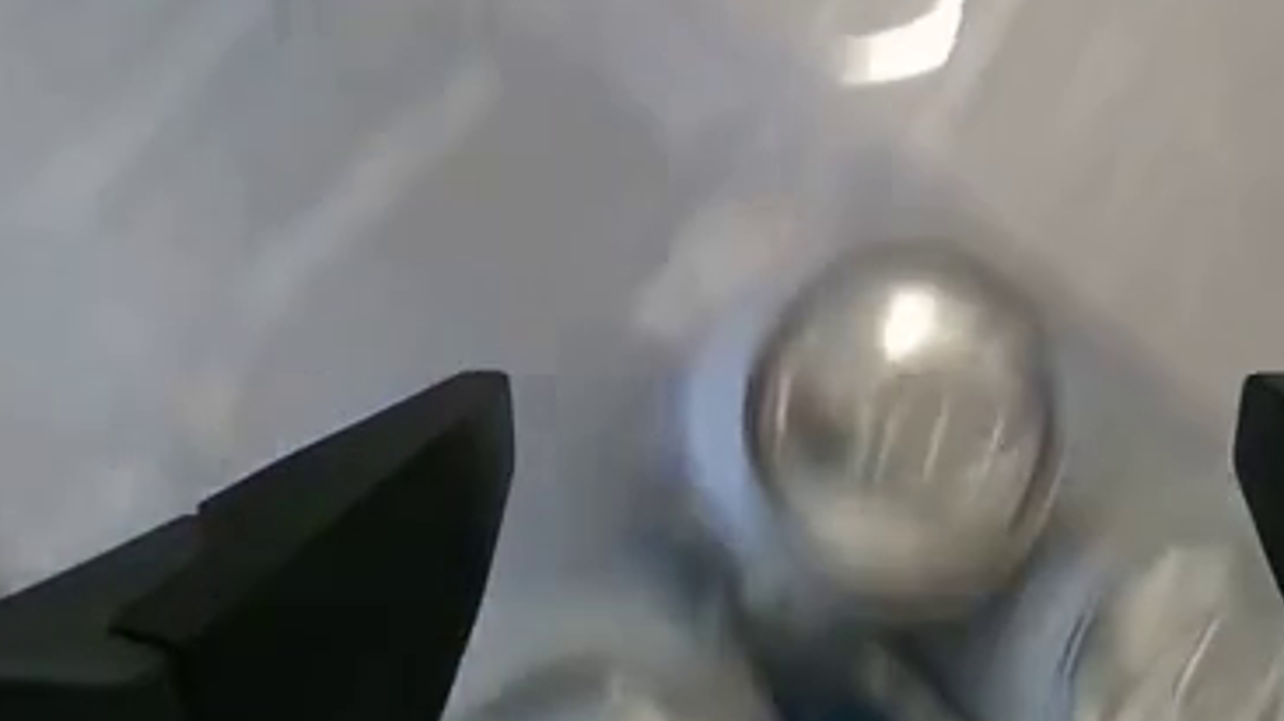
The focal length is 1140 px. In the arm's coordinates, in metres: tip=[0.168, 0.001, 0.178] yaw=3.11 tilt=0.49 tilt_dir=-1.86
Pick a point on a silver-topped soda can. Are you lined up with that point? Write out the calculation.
Silver-topped soda can: pixel (869, 428)
Going straight down, the gripper lands at: (733, 397)
Error right in the image ≈ 0.036 m
Error up in the image ≈ -0.009 m
Image right, in the arm's axes = (cos(yaw), sin(yaw)) = (cos(3.11), sin(3.11)) = (-1.000, 0.032)
Image up, in the arm's axes = (-sin(yaw), cos(yaw)) = (-0.032, -1.000)
Move = error right · image right + error up · image up = 0.036 · (-1.000, 0.032) + (-0.009) · (-0.032, -1.000) = (-0.036, 0.010) m
New position = tip + move = (0.168, 0.001) + (-0.036, 0.010) = (0.132, 0.011) m
Length of the move = √((-0.036)² + 0.010²) = 0.037 m
Lined up (within 0.02 m)? 0.037 ≥ 0.02, so no
